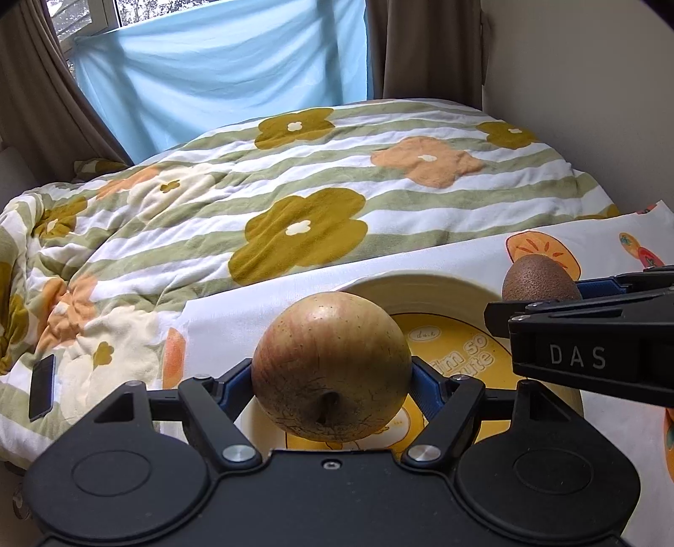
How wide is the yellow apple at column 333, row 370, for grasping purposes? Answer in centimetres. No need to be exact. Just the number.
6
